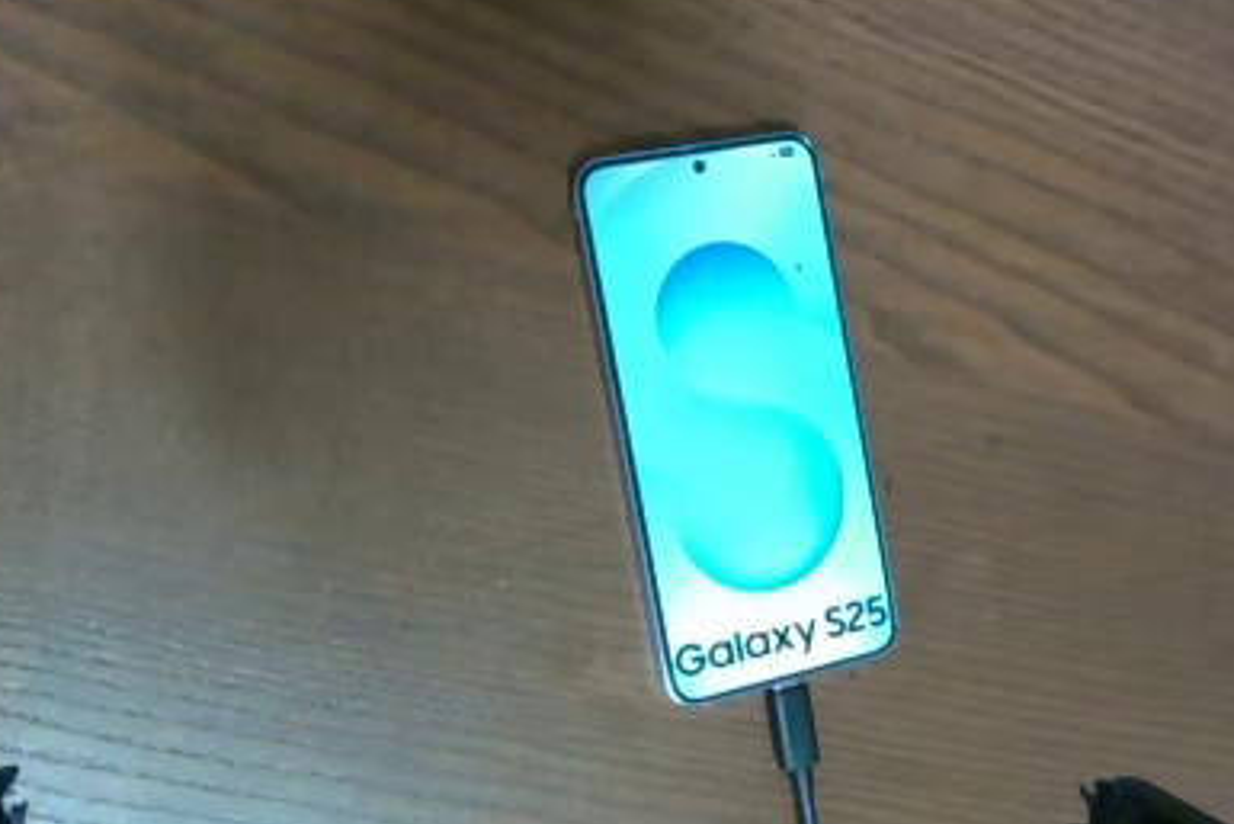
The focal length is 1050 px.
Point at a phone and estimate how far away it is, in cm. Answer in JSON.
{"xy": [703, 210], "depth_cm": 27.4}
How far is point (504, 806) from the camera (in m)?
0.272
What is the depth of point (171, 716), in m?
0.251
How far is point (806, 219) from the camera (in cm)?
28.1
